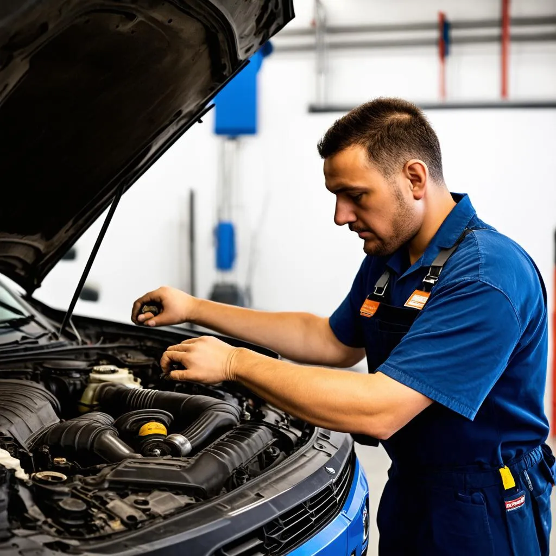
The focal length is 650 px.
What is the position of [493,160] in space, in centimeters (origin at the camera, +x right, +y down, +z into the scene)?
(170, -92, 514)

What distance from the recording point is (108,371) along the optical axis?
79.4 inches

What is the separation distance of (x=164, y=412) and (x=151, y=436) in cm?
14

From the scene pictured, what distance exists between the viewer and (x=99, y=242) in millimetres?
1923

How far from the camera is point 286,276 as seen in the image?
5902mm

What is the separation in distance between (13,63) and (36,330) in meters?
1.16

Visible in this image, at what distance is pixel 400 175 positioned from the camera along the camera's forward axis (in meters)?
1.44

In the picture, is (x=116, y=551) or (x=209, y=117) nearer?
(x=116, y=551)

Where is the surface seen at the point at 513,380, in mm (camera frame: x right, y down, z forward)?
(507, 221, 1400)

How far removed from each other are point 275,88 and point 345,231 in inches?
57.2

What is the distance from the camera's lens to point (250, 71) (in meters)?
5.26

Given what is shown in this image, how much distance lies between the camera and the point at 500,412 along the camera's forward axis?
1.40m

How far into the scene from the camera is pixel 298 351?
1967 millimetres

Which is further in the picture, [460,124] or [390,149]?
[460,124]

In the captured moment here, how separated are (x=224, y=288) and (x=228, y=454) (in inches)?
173

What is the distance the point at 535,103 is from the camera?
5.03 m

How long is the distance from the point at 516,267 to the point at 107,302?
15.8 feet

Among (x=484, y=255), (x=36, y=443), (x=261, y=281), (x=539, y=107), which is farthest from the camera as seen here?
(x=261, y=281)

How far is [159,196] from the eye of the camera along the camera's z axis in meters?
5.77

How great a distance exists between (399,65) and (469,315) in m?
4.58

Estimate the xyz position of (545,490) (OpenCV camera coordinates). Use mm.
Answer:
(623, 493, 1516)

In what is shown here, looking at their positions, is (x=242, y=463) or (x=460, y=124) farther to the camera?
(x=460, y=124)

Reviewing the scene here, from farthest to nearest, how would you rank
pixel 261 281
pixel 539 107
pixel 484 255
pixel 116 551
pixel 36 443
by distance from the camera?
pixel 261 281 → pixel 539 107 → pixel 36 443 → pixel 484 255 → pixel 116 551
